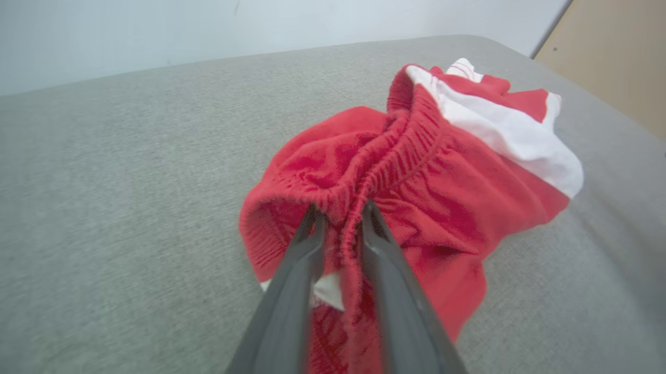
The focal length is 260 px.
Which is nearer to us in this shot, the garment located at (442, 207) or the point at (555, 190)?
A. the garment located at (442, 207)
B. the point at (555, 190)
A
